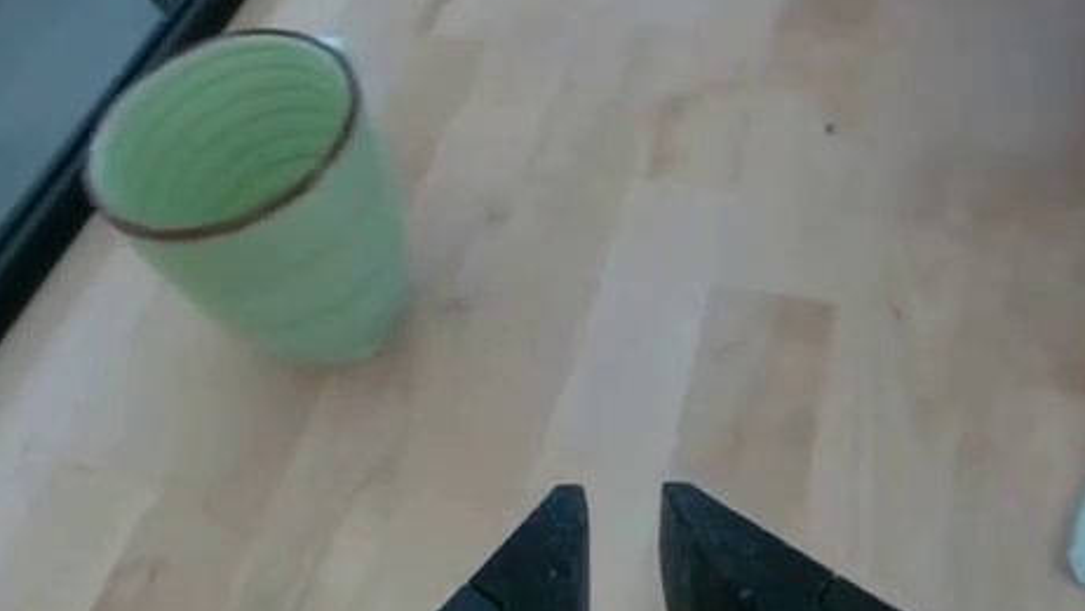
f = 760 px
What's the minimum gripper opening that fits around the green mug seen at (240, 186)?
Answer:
8.0 cm
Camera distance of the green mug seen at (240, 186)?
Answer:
28.5 cm
